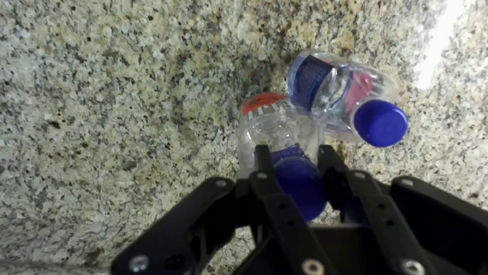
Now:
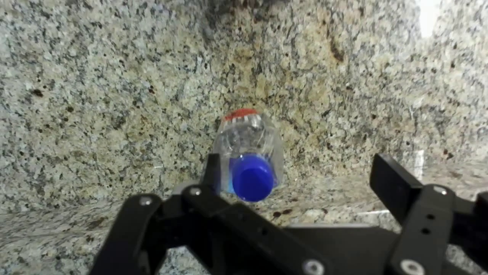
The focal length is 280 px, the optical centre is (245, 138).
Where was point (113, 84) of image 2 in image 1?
[132, 134]
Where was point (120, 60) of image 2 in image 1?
[145, 115]
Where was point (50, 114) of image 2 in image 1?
[64, 144]
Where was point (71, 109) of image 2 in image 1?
[86, 145]
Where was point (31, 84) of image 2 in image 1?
[50, 116]
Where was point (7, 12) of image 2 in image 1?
[39, 47]
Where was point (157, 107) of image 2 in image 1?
[169, 161]
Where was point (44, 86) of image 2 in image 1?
[63, 120]
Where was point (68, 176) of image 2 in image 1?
[69, 198]
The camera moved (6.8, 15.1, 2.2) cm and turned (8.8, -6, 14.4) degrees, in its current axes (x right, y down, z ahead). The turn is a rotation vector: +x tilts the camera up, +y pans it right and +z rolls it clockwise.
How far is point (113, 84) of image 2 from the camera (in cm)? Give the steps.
Same point in image 1: (132, 134)
Lens distortion: small
Without the rotation = (132, 134) rotated by (-8.8, 6, -14.4) degrees = (171, 200)
Parallax in y = 200 − 84 = 116 px
Pixels from centre = 200 − 138 = 62 px
Depth = (focal length × move down − pixels from centre × move ahead) / parallax = (280 × 15.1 − 62 × 2.2) / 116 = (4228 − 136.4) / 116 = 4091.6 / 116 = 35.3 cm
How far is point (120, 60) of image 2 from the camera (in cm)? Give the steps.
Same point in image 1: (145, 115)
Lens distortion: small
Without the rotation = (145, 115) rotated by (-8.8, 6, -14.4) degrees = (179, 179)
Parallax in y = 179 − 60 = 119 px
Pixels from centre = 179 − 138 = 41 px
Depth = (focal length × move down − pixels from centre × move ahead) / parallax = (280 × 15.1 − 41 × 2.2) / 119 = (4228 − 90.2) / 119 = 4137.8 / 119 = 34.8 cm
